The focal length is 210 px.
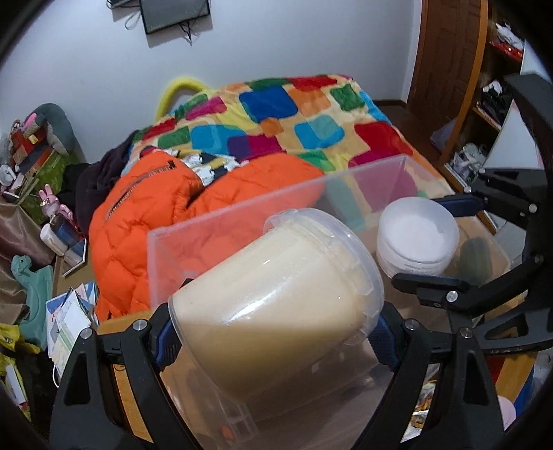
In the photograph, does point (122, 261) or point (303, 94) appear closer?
point (122, 261)

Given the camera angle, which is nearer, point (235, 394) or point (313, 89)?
point (235, 394)

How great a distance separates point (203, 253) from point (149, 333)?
0.104m

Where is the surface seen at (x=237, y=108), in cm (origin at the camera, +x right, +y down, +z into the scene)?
(-12.4, -36.4, 59.7)

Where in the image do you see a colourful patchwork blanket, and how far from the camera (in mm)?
(277, 118), 583 mm

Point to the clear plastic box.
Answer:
(221,225)

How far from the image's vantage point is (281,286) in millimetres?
67

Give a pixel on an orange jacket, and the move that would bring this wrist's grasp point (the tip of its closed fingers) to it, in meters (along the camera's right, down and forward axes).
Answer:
(145,222), offset (-0.167, -0.036, 0.103)

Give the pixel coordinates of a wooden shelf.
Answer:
(484, 104)

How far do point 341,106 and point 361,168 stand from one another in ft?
1.636

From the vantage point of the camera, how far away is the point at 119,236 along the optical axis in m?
0.225

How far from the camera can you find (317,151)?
0.529 m

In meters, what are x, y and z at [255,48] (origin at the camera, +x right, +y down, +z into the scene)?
(-0.147, -1.190, 1.084)

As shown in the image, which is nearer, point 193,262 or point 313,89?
point 193,262

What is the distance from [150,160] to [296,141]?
395 millimetres

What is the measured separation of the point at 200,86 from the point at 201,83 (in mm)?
28

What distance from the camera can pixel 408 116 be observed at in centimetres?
170.4

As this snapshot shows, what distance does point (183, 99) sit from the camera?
1183mm

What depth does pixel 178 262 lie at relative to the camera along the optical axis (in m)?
0.155

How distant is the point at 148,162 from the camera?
29.9 centimetres

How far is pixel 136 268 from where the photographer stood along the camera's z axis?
22.2cm
